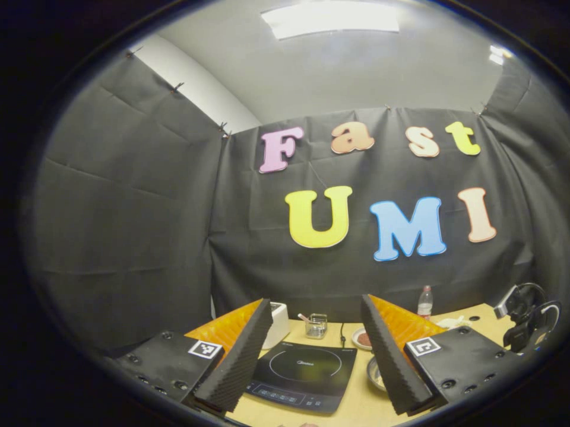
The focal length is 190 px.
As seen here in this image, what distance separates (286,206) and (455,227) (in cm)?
95.1

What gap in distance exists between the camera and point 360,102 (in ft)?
8.066

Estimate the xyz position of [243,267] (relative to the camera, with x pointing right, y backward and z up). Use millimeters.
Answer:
(-250, -1059, -358)

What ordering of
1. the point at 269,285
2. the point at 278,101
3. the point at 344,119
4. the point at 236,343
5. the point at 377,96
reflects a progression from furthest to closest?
the point at 278,101
the point at 377,96
the point at 344,119
the point at 269,285
the point at 236,343

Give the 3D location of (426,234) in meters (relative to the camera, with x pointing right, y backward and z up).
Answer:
(0.692, -0.741, -0.118)

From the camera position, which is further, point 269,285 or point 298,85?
point 298,85

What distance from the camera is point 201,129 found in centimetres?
140.8

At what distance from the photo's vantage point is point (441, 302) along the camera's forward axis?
0.589 m

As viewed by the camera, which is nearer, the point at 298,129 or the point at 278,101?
the point at 298,129

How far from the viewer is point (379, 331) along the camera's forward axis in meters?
0.084

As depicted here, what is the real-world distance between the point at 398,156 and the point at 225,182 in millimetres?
1171

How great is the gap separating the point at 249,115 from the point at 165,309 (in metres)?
3.579

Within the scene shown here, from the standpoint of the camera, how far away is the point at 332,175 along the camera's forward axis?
1.052m

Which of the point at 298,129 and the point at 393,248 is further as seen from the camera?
the point at 298,129

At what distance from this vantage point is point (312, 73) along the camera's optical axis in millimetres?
2124

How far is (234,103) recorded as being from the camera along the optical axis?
274.7 cm

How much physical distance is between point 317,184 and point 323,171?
104 millimetres

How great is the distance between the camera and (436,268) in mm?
665

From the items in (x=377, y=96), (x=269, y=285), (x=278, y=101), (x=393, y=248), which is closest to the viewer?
(x=393, y=248)

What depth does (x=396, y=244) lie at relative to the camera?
0.798 m

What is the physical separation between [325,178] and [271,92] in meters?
2.713

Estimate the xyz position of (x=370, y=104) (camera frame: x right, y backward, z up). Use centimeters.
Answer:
(133.2, -241.0, 208.4)

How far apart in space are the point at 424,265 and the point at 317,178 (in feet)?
2.654
